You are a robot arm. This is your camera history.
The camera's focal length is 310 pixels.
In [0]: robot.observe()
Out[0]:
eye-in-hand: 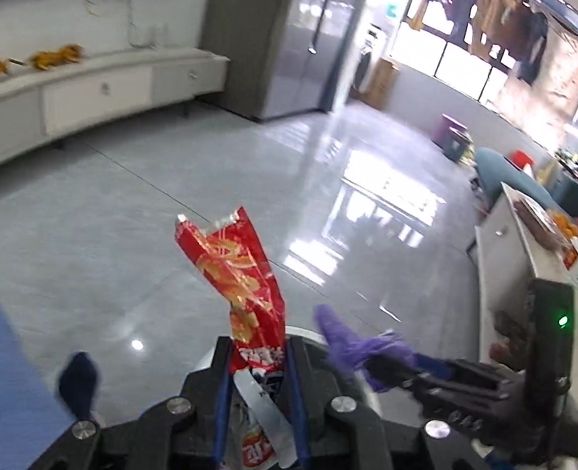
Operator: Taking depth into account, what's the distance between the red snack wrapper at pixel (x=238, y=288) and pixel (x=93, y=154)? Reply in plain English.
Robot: The straight-line distance between the red snack wrapper at pixel (x=238, y=288) and pixel (x=93, y=154) is 1.44 meters.
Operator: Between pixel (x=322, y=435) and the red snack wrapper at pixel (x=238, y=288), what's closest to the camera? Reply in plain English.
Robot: Looking at pixel (x=322, y=435) and the red snack wrapper at pixel (x=238, y=288), what sits nearer the lens is pixel (x=322, y=435).
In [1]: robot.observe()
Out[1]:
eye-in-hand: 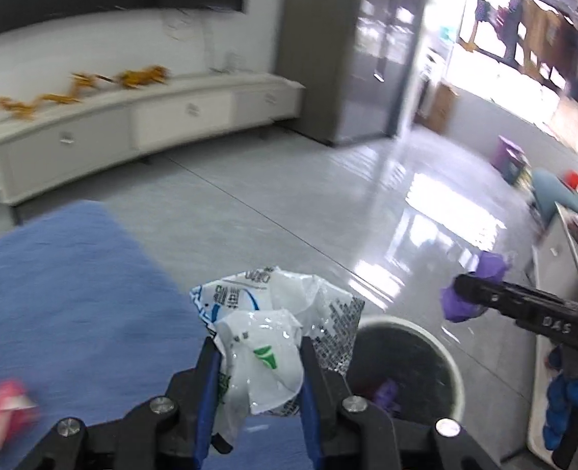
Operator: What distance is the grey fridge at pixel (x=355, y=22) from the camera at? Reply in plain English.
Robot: As far as I can tell, the grey fridge at pixel (x=355, y=22) is 1.55 meters from the camera.
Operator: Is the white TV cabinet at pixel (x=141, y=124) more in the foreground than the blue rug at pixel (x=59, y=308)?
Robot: no
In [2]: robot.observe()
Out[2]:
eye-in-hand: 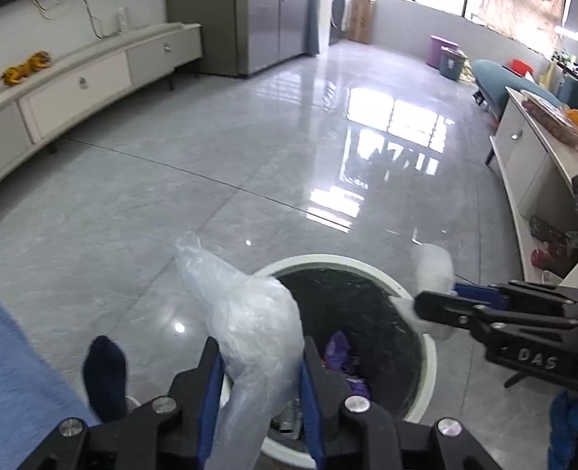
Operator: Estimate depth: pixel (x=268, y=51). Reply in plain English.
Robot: The range from the camera to pixel (x=268, y=51) is 1.83 meters.
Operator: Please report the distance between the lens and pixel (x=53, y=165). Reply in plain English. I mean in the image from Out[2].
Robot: The image puts pixel (x=53, y=165) at a depth of 1.07 meters.
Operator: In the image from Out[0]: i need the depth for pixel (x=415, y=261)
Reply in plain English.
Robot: From where the picture was taken, pixel (x=415, y=261) is about 1.27 meters away.
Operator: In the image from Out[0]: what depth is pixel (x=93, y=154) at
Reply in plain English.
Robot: The distance between the lens and pixel (x=93, y=154) is 1.19 meters.
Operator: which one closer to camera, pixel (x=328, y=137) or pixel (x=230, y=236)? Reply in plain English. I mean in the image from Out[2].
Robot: Of pixel (x=328, y=137) and pixel (x=230, y=236), the camera is closer to pixel (x=230, y=236).
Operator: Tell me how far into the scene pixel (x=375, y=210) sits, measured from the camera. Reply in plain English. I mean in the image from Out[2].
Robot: Pixel (x=375, y=210) sits 0.98 meters from the camera.
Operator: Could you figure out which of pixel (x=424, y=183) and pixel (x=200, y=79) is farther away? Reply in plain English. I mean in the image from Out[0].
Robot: Ranking pixel (x=424, y=183) and pixel (x=200, y=79) by depth, the farther comes out as pixel (x=424, y=183).
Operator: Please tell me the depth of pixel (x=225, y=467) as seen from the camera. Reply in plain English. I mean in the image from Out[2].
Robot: The distance from the camera to pixel (x=225, y=467) is 0.09 meters.
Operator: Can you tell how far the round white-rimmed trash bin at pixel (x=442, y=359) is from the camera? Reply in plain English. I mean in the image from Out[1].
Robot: The image puts the round white-rimmed trash bin at pixel (x=442, y=359) at a depth of 0.46 meters.
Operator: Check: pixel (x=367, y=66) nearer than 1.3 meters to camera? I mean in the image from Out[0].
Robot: no
